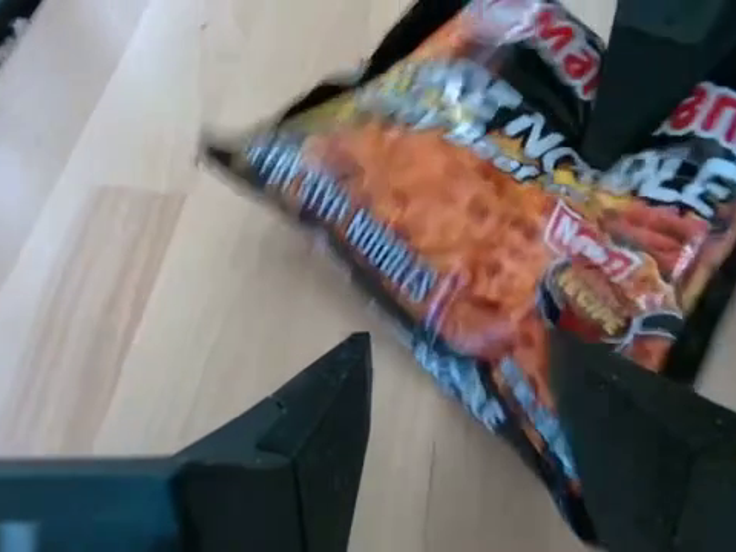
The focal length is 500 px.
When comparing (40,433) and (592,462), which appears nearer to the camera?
(592,462)

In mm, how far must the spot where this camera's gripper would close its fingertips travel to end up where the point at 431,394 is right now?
42

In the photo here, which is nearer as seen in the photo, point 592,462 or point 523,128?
point 592,462

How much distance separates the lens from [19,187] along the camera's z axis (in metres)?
0.183

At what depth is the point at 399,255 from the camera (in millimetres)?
133

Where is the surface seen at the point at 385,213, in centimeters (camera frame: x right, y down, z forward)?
(0.5, -1.7, 13.6)

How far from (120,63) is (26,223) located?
0.075 metres

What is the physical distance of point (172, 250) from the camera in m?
0.170

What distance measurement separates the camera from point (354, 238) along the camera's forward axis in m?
0.137

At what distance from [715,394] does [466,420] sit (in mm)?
77

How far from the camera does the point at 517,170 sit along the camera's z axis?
5.18 inches

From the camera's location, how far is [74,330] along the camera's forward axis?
0.524 feet

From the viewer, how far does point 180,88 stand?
0.657 ft

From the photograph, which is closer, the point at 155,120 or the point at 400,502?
the point at 400,502

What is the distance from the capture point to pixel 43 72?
0.677ft

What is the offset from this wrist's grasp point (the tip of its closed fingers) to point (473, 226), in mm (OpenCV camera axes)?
(7, -31, 22)

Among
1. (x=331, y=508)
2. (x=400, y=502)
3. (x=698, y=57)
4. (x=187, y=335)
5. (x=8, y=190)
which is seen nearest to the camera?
(x=331, y=508)

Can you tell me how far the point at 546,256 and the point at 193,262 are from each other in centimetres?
11.1

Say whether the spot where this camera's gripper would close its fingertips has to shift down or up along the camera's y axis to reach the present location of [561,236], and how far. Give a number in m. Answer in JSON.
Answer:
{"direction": "up", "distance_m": 0.028}

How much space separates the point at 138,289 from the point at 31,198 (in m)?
0.055

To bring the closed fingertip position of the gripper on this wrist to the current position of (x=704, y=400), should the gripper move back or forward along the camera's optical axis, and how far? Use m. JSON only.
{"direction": "back", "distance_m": 0.039}

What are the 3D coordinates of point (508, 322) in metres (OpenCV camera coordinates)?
(0.035, 0.012, 0.121)

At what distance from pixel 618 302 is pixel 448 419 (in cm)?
5.8

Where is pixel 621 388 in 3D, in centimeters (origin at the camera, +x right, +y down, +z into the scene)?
(4.0, 1.8, 7.5)

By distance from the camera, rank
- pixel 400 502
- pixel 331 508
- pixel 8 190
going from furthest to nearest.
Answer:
pixel 8 190 > pixel 400 502 > pixel 331 508

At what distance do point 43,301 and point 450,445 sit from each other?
0.132 meters

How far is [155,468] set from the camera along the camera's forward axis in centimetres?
3.6
